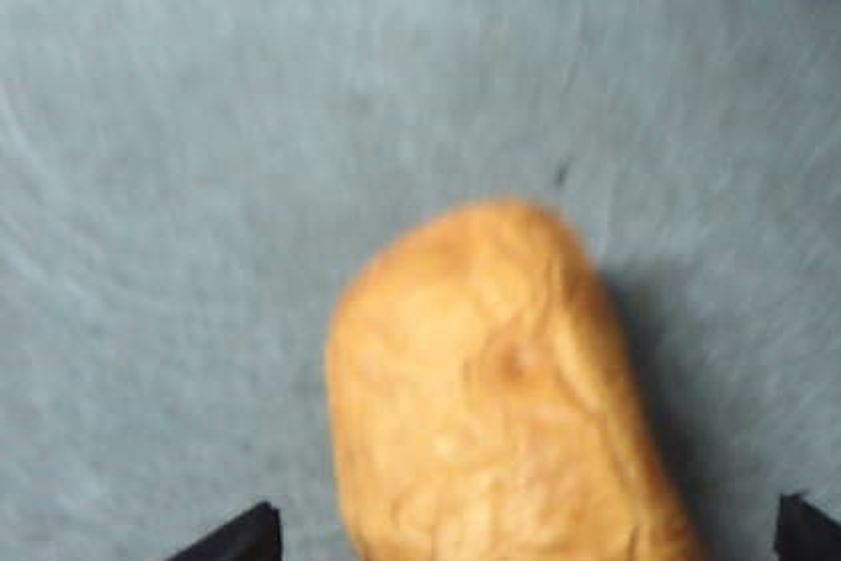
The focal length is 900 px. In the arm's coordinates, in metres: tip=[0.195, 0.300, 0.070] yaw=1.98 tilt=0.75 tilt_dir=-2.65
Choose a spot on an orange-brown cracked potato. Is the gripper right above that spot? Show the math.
Orange-brown cracked potato: pixel (532, 556)
Going straight down, the gripper lands at: (534, 530)
Error right in the image ≈ 0.001 m
Error up in the image ≈ -0.004 m
Image right, in the arm's axes = (cos(yaw), sin(yaw)) = (cos(1.98), sin(1.98)) = (-0.398, 0.917)
Image up, in the arm's axes = (-sin(yaw), cos(yaw)) = (-0.917, -0.398)
Move = error right · image right + error up · image up = 0.001 · (-0.398, 0.917) + (-0.004) · (-0.917, -0.398) = (0.003, 0.003) m
Goal = tip + move = (0.195, 0.300) + (0.003, 0.003) = (0.198, 0.303) m
Distance to move = √(0.003² + 0.003²) = 0.004 m
Lined up (within 0.02 m)? 0.004 < 0.02, so yes
